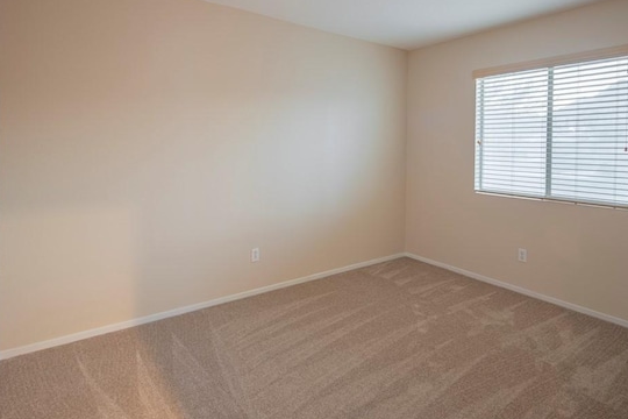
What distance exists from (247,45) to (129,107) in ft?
3.71

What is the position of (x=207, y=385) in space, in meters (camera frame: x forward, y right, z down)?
(2.33, -0.61, 1.01)

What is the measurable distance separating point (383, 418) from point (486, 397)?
616mm

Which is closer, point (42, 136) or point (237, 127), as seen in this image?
point (42, 136)

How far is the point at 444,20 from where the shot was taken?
140 inches

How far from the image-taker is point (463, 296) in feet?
12.1

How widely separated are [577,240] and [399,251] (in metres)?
1.97

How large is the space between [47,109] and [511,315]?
369 centimetres

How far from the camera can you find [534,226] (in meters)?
3.68

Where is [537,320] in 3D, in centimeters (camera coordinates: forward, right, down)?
(319, 176, 87)

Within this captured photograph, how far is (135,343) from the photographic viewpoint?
279 cm

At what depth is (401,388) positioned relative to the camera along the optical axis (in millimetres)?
2304

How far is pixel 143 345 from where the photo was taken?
2.78 meters

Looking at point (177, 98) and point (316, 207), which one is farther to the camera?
point (316, 207)

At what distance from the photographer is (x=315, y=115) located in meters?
3.97

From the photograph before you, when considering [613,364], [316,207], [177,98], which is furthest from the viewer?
[316,207]

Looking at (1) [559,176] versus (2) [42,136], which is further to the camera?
(1) [559,176]

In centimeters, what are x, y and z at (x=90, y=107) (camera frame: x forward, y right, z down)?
(274, -152, -69)

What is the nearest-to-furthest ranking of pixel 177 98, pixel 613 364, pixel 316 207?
1. pixel 613 364
2. pixel 177 98
3. pixel 316 207

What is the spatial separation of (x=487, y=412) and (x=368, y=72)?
3398 millimetres

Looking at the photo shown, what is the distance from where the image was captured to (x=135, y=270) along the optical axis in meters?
3.05

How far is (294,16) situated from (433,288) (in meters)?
2.79

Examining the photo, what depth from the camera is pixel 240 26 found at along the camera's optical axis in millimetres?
3359
